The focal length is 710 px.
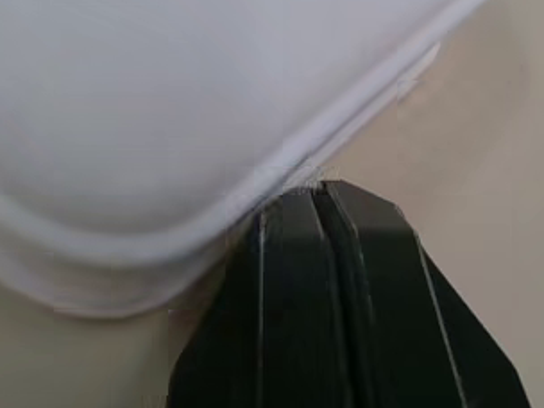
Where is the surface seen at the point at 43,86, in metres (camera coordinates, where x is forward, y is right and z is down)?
(0.076, -0.025, -0.013)

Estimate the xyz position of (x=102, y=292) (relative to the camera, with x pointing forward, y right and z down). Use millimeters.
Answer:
(81, -19, 10)

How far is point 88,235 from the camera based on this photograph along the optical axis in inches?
2.93

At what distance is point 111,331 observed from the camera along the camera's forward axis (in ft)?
0.272

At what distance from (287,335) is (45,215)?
0.096ft

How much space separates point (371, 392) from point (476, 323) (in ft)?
0.046

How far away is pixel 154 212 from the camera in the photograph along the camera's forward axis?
0.247 ft

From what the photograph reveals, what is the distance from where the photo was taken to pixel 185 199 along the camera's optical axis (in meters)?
0.076

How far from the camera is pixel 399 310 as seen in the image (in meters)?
0.065

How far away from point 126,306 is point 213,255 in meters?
0.012

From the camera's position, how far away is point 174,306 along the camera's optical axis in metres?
0.085

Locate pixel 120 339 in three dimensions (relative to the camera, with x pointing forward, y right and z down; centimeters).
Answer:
(8.3, -1.8, 1.6)

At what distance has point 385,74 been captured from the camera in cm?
9.2

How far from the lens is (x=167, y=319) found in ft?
0.276

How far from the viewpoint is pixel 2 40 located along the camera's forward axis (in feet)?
0.248

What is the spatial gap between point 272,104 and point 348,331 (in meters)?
0.031

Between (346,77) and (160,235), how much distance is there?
3.1 cm
